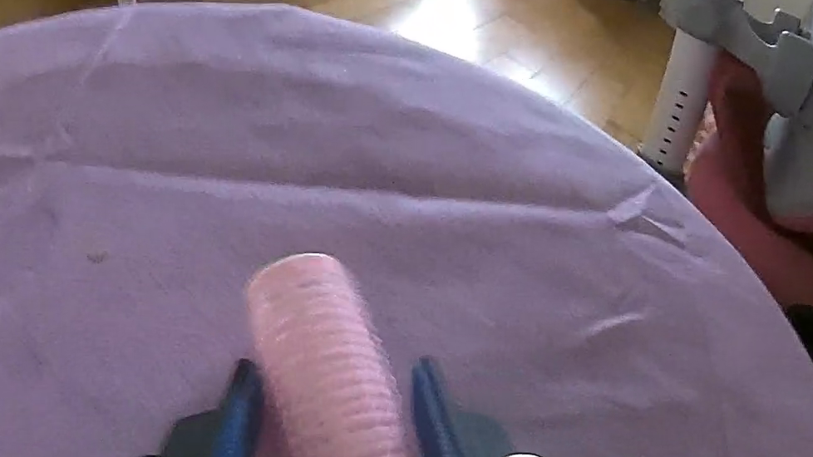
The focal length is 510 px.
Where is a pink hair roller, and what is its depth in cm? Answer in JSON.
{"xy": [328, 377], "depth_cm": 10.9}
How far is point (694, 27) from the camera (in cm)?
48.8
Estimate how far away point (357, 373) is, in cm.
11.0
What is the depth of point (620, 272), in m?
0.16
